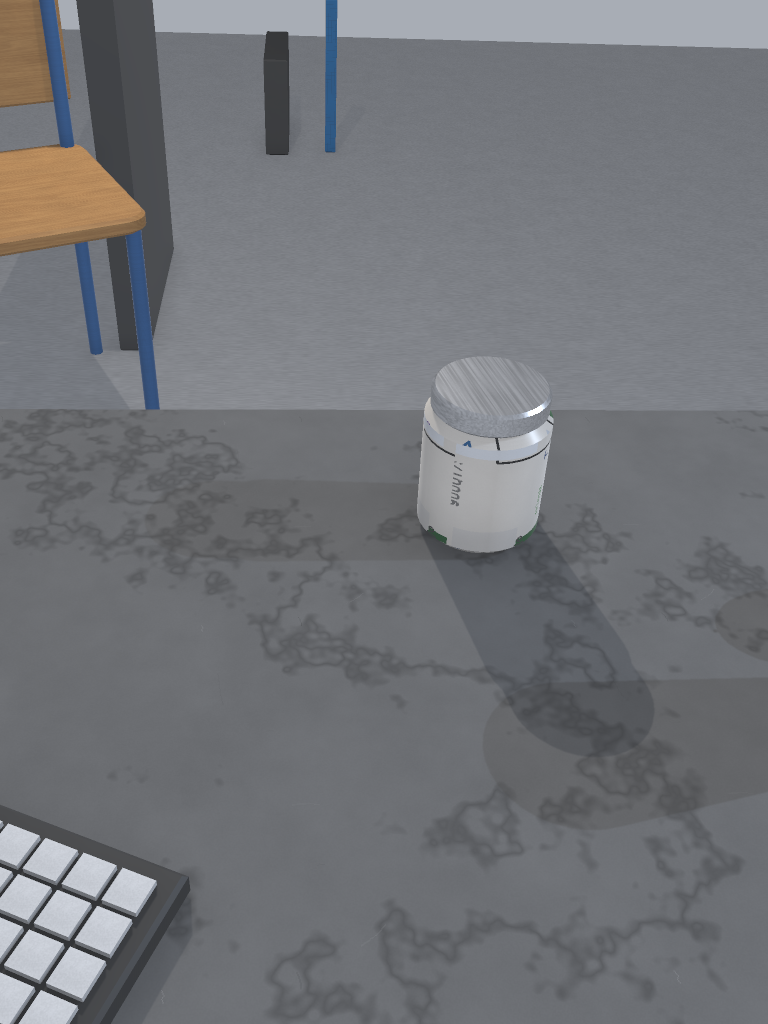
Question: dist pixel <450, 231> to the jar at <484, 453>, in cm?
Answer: 251 centimetres

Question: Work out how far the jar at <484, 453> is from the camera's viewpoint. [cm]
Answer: 59 centimetres

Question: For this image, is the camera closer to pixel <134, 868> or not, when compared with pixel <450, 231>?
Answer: yes

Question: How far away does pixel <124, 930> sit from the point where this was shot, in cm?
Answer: 42 centimetres

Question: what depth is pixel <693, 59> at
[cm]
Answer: 457 centimetres

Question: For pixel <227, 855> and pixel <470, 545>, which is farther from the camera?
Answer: pixel <470, 545>

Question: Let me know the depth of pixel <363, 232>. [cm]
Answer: 294 centimetres

